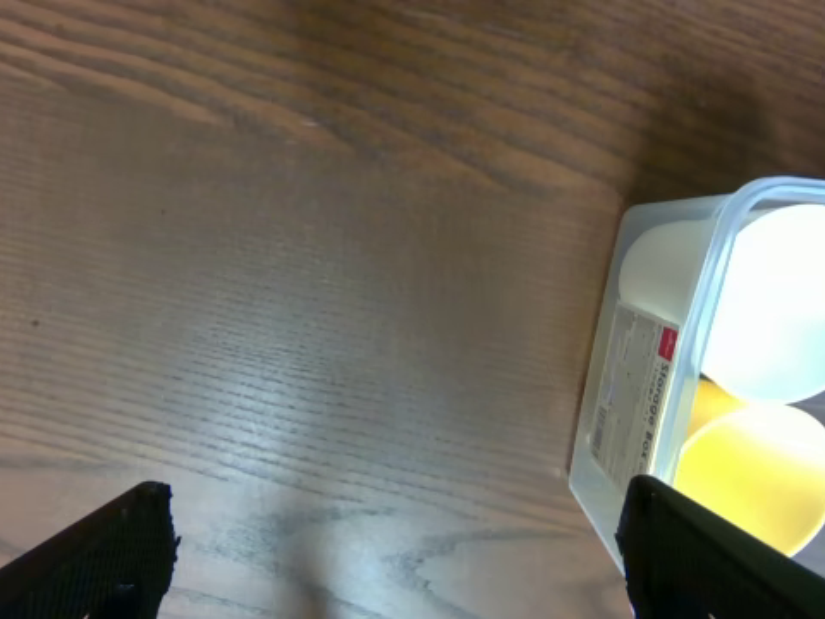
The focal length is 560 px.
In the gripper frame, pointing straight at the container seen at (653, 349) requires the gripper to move down.
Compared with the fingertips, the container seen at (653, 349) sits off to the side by 4.4 inches right.
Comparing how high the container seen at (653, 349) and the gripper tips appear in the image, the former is higher.
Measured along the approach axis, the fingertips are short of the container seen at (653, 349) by 5.1 inches.
